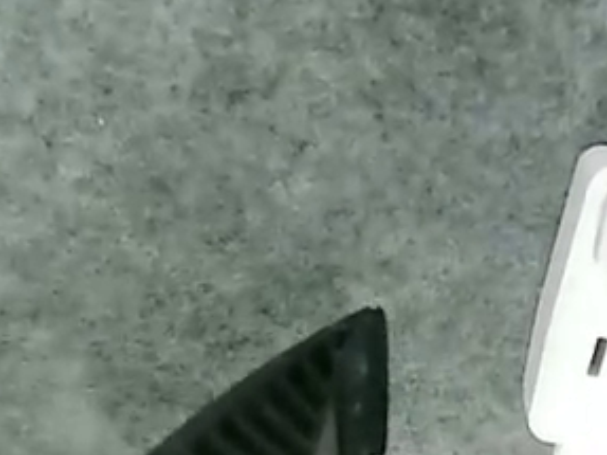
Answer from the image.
[request] distance from camera to the spot at (x=9, y=413)? Measure in cm. Answer in a sentence.
[reply] From the lens, the spot at (x=9, y=413) is about 19.1 centimetres away.
[request] Work out how far the spot at (x=68, y=214) is from the spot at (x=553, y=60). Measure in cm. Answer in a sentence.
[reply] The spot at (x=68, y=214) and the spot at (x=553, y=60) sit about 8.8 centimetres from each other.
[request] quick q: the spot at (x=68, y=214) farther from cam than the spot at (x=322, y=365)? (yes/no)
[reply] yes
[request] From the camera, how far is the spot at (x=339, y=115)? Measure in cm. Answer in a sentence.
[reply] The camera sees the spot at (x=339, y=115) at a depth of 16.3 centimetres.
[request] Give the depth of the spot at (x=428, y=62) relative to the camera. Measure in cm. Answer in a sentence.
[reply] From the viewpoint of this photo, the spot at (x=428, y=62) is 15.8 centimetres away.
